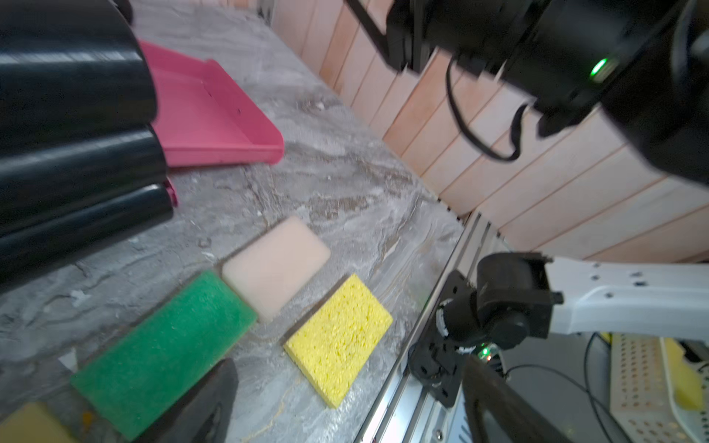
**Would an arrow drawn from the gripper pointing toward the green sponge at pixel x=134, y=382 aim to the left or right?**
left

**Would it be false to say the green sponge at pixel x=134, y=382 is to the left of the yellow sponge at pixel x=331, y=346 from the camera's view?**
no

